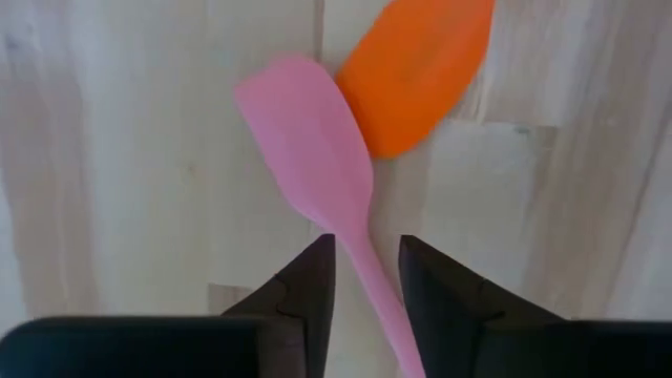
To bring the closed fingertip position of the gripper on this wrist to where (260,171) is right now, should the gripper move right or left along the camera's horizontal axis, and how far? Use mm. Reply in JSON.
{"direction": "left", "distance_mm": 40}

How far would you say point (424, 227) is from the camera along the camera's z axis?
13.4cm

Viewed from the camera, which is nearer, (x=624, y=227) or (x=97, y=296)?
(x=624, y=227)

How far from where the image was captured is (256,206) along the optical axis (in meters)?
0.137

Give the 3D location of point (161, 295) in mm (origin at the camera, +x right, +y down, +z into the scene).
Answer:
(-79, 47, 152)

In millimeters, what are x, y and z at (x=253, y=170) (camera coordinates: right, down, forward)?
(-32, -8, 133)

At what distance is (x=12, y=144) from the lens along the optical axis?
5.48 inches

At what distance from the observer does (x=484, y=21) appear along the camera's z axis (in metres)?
0.110

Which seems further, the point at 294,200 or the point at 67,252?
the point at 67,252

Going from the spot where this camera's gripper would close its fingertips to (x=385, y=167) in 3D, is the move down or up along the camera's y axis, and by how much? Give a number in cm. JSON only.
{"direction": "up", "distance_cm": 2.7}

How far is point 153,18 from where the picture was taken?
0.400 ft

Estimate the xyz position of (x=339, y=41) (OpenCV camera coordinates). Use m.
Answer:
(0.001, -0.052, 0.119)

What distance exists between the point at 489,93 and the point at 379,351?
0.114m

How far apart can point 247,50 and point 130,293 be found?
0.389 feet

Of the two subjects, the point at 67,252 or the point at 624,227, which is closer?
the point at 624,227

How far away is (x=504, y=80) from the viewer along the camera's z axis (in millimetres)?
118

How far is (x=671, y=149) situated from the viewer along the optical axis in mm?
119

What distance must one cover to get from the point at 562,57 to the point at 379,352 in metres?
0.135

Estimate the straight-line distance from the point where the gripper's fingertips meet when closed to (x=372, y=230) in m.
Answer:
0.027

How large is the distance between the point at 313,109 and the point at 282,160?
0.83 inches

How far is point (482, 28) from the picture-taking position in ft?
0.364

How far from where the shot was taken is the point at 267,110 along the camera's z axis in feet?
0.392

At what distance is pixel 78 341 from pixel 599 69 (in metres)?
0.152

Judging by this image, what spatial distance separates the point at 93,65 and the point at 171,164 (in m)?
0.046

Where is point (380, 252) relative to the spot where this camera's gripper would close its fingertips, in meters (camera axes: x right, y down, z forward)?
(0.007, 0.007, 0.029)
